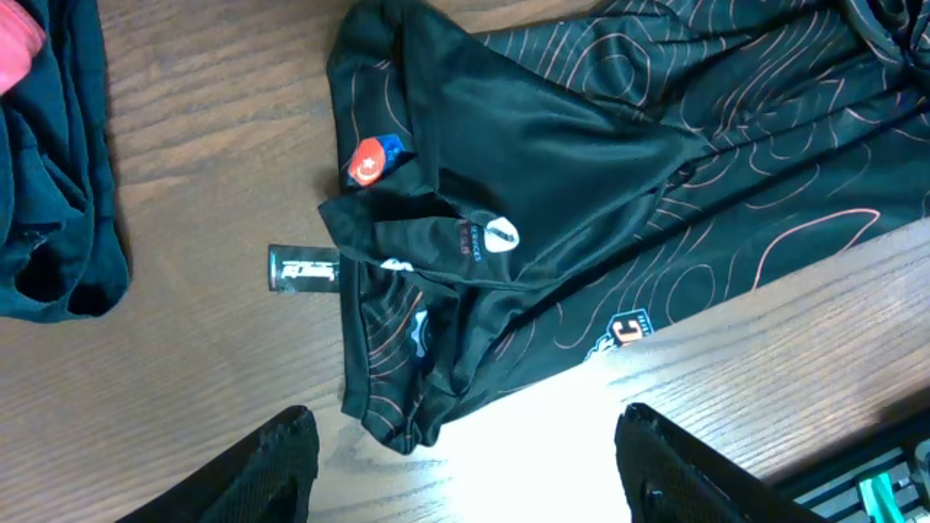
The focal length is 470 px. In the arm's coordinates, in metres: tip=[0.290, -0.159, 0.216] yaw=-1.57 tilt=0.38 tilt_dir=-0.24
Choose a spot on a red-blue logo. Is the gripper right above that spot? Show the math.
Red-blue logo: at (375, 161)
Going straight down, the gripper lands at: (436, 285)
Offset right in the picture ≈ -0.038 m
Offset up in the picture ≈ 0.077 m
Picture right, in the arm's axes = (cos(yaw), sin(yaw)) = (cos(-1.57), sin(-1.57)) = (0.001, -1.000)
Picture up, in the arm's axes = (-sin(yaw), cos(yaw)) = (1.000, 0.001)
Move = offset right · picture right + offset up · picture up = -0.038 · (0.001, -1.000) + 0.077 · (1.000, 0.001) = (0.077, 0.038) m
Target = tip + move = (0.290, -0.159) + (0.077, 0.038) = (0.367, -0.121) m
Length of the move = √(0.077² + 0.038²) = 0.086 m
Lined up (within 0.02 m)? 0.086 ≥ 0.02, so no
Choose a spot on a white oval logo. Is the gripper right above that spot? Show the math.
White oval logo: at (497, 234)
Going straight down, the gripper lands at: (436, 285)
Offset right in the picture ≈ 0.034 m
Offset up in the picture ≈ 0.034 m
Picture right, in the arm's axes = (cos(yaw), sin(yaw)) = (cos(-1.57), sin(-1.57)) = (0.001, -1.000)
Picture up, in the arm's axes = (-sin(yaw), cos(yaw)) = (1.000, 0.001)
Move = offset right · picture right + offset up · picture up = 0.034 · (0.001, -1.000) + 0.034 · (1.000, 0.001) = (0.034, -0.034) m
Target = tip + move = (0.290, -0.159) + (0.034, -0.034) = (0.324, -0.193) m
Length of the move = √(0.034² + (-0.034)²) = 0.048 m
Lined up (within 0.02 m)? 0.048 ≥ 0.02, so no
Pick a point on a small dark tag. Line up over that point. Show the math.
Small dark tag: at (302, 269)
Going straight down, the gripper lands at: (436, 285)
Offset right in the picture ≈ -0.088 m
Offset up in the picture ≈ 0.008 m
Picture right, in the arm's axes = (cos(yaw), sin(yaw)) = (cos(-1.57), sin(-1.57)) = (0.001, -1.000)
Picture up, in the arm's axes = (-sin(yaw), cos(yaw)) = (1.000, 0.001)
Move = offset right · picture right + offset up · picture up = -0.088 · (0.001, -1.000) + 0.008 · (1.000, 0.001) = (0.008, 0.088) m
Target = tip + move = (0.290, -0.159) + (0.008, 0.088) = (0.298, -0.071) m
Length of the move = √(0.008² + 0.088²) = 0.088 m
Lined up already (within 0.02 m)? 0.088 ≥ 0.02, so no
